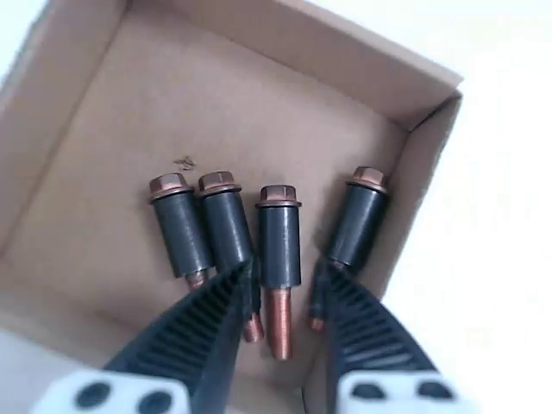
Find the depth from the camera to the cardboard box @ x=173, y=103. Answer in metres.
0.185 m or so.
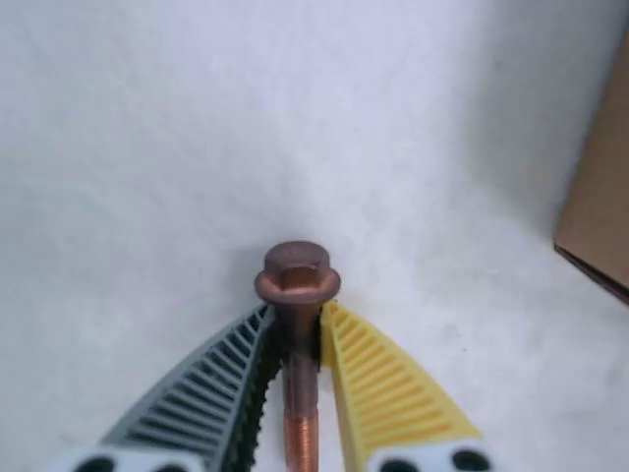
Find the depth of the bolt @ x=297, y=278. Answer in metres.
0.107 m or so.
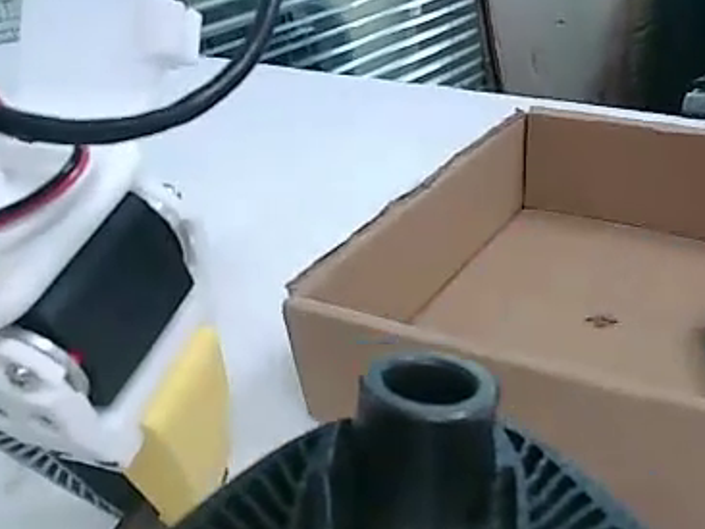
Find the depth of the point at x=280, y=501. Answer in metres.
0.105 m or so.
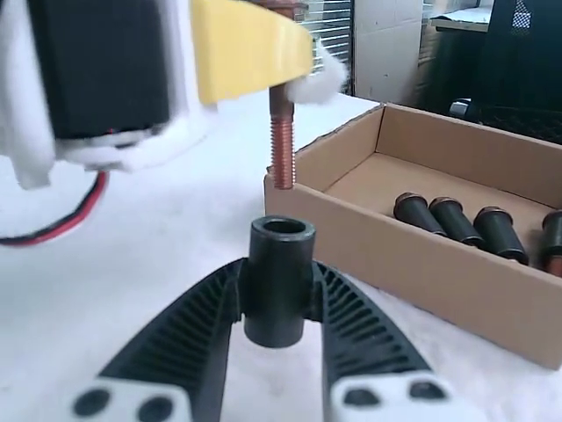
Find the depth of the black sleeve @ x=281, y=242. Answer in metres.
0.113 m or so.
